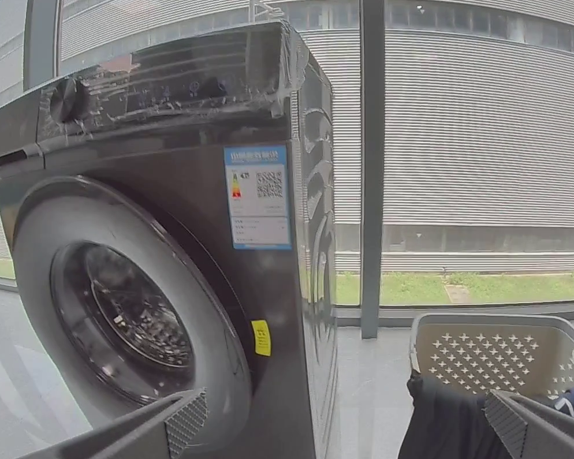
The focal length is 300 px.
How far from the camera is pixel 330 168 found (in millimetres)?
573

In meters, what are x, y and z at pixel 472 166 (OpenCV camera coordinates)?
(0.667, -0.239, 0.954)

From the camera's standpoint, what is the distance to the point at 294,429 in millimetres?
418

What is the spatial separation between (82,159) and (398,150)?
3.086 feet

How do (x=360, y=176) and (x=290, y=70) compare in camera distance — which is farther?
(x=360, y=176)

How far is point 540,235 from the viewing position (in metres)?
0.952

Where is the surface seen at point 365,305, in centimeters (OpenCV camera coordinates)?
(27.6, 27.3, 102.3)

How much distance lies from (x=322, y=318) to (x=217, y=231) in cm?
25.0

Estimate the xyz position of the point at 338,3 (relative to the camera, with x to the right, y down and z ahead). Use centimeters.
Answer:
(14.5, -76.6, 86.9)

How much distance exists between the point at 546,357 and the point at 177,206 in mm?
798

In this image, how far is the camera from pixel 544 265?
97.9 cm

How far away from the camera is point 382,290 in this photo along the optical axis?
3.832 feet

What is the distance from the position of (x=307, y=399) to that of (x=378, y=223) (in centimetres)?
65.6

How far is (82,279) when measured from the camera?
1.636 feet

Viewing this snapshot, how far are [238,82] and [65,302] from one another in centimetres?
48.4

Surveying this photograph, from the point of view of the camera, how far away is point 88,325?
51.9 centimetres

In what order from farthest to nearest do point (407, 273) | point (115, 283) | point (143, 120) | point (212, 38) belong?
1. point (407, 273)
2. point (115, 283)
3. point (143, 120)
4. point (212, 38)

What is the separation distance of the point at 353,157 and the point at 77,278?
0.859 meters

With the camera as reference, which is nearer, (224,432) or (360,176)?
(224,432)

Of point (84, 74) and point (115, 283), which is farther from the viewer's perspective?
point (115, 283)

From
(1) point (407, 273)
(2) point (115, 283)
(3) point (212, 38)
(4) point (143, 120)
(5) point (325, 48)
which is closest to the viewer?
(3) point (212, 38)

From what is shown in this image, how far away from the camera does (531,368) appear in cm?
52.4

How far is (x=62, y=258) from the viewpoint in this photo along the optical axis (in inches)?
17.00
